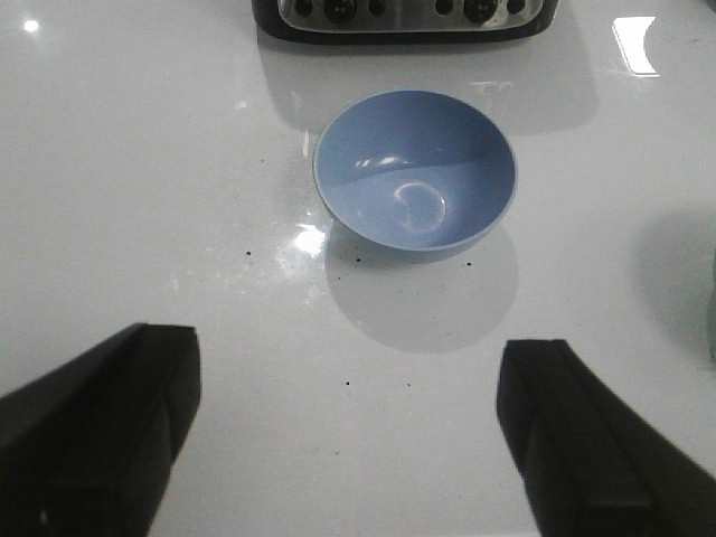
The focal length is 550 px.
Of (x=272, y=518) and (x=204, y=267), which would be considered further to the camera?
(x=204, y=267)

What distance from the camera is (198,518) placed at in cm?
30.5

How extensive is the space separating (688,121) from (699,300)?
0.167 meters

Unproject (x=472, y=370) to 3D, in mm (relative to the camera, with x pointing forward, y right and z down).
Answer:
(349, 72, 81)

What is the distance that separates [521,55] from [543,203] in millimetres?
161

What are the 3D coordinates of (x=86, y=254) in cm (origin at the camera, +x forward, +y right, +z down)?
(38.8, -19.1, 0.8)

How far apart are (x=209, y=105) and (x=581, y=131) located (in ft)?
1.009

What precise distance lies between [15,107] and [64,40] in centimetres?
8.4

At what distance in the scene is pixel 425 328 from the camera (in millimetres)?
363

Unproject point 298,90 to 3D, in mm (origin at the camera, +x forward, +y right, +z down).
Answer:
(472, -52, -132)

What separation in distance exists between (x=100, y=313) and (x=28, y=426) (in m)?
0.321

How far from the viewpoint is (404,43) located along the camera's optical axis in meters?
0.479

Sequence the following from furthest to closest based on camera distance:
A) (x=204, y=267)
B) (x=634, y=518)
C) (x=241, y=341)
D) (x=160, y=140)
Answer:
(x=160, y=140), (x=204, y=267), (x=241, y=341), (x=634, y=518)

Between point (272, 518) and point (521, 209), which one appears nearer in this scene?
point (272, 518)

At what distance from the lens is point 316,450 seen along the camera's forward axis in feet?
1.061

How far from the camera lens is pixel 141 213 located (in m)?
0.406

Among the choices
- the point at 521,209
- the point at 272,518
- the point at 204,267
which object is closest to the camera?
the point at 272,518

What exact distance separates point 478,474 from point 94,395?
280mm

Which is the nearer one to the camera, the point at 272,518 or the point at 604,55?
the point at 272,518

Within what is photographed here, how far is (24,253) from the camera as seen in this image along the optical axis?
1.274 ft

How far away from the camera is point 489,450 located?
0.325 m

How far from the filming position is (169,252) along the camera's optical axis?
390 millimetres

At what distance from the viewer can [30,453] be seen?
70 mm
